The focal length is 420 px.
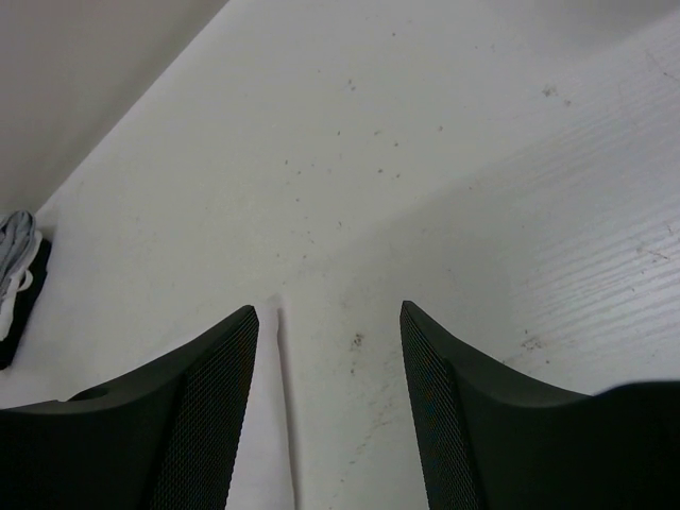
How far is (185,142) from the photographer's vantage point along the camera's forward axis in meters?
0.447

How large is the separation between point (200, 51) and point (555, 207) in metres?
0.448

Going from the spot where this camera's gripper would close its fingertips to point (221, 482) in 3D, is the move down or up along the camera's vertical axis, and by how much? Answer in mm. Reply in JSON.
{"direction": "down", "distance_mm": 38}

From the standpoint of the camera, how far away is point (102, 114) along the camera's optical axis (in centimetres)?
62.2

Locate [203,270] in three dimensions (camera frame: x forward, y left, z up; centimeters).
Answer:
(36.4, 12.1, -1.0)

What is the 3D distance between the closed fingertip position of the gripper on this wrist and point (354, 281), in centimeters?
11.3

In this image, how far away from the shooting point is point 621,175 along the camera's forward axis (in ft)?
0.609

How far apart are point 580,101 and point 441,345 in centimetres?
17.1

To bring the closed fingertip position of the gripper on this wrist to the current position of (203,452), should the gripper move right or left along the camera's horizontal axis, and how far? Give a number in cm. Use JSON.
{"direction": "left", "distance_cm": 2.6}

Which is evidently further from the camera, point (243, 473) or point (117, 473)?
point (243, 473)

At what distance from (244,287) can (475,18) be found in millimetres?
242

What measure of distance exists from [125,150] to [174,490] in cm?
56.2

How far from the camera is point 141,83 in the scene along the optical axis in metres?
0.580

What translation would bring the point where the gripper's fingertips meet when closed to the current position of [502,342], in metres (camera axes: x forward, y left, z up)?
(0.049, -0.081, -0.021)

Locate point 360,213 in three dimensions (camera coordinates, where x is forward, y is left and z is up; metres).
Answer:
(0.272, -0.012, 0.030)

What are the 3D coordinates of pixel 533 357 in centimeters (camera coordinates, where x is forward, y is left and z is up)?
(18.9, -8.7, -4.5)

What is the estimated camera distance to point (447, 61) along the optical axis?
261mm

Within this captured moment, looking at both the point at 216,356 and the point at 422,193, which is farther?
the point at 422,193

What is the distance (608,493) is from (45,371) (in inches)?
25.15

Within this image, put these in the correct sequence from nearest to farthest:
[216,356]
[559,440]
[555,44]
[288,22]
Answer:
[559,440] → [216,356] → [555,44] → [288,22]

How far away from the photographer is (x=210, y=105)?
1.423 feet

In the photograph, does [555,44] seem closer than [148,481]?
No

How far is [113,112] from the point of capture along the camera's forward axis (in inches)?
24.39

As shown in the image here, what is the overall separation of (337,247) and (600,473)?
24.0cm

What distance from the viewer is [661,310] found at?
16.5cm

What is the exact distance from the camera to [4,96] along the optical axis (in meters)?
0.570

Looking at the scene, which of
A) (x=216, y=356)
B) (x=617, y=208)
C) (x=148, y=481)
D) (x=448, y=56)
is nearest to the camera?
(x=148, y=481)
